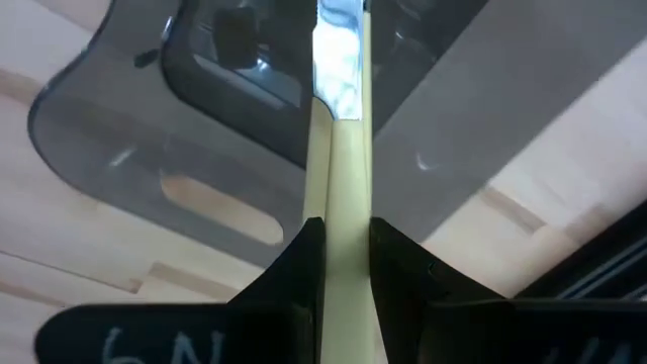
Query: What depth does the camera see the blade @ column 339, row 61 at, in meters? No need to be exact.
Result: 0.12
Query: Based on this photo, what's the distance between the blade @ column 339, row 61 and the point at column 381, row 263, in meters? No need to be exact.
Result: 0.07
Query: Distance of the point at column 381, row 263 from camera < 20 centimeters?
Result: yes
